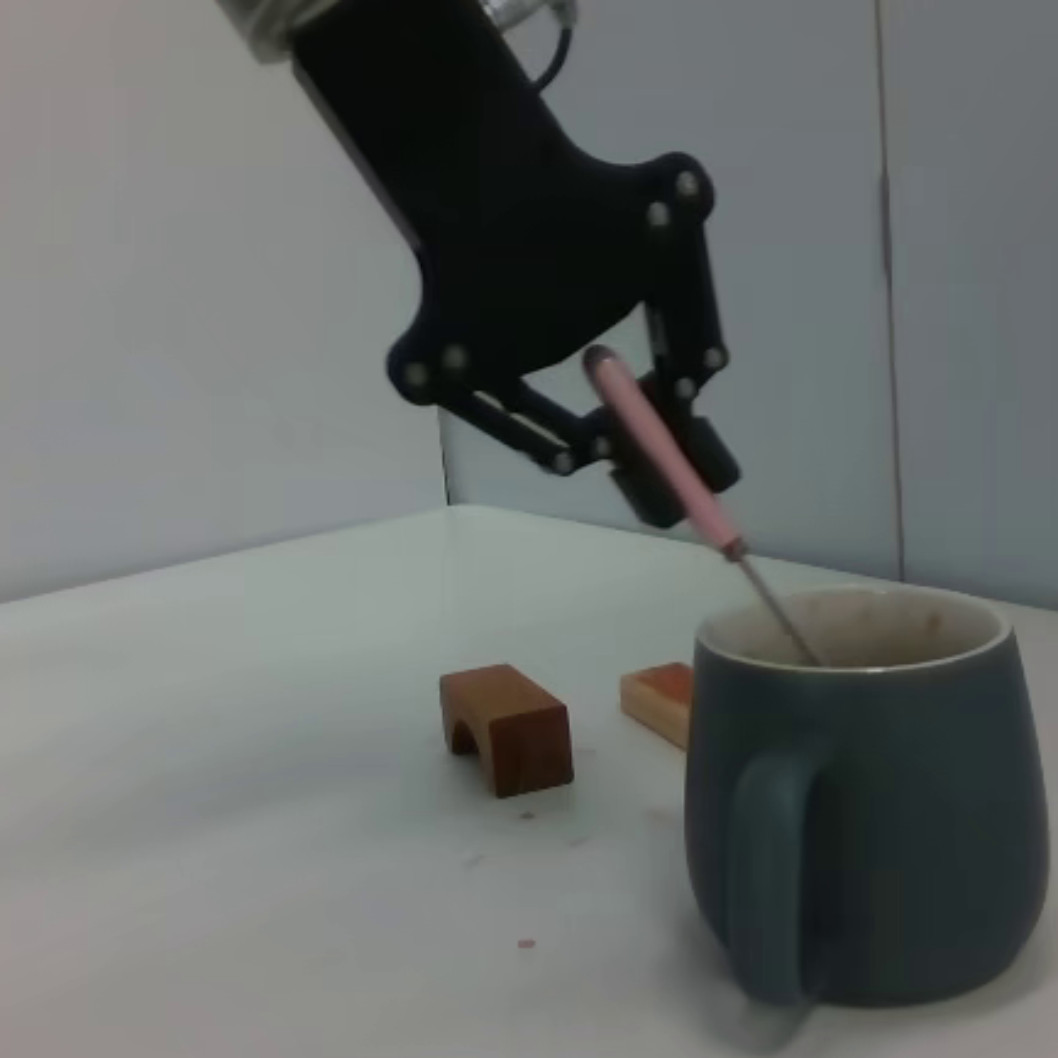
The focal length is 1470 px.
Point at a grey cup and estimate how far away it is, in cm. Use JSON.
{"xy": [868, 792], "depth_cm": 35.0}
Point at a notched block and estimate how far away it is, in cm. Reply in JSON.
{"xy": [504, 729], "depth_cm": 51.4}
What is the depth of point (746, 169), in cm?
77.1
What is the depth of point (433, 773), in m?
0.550
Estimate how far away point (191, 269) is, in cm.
94.3
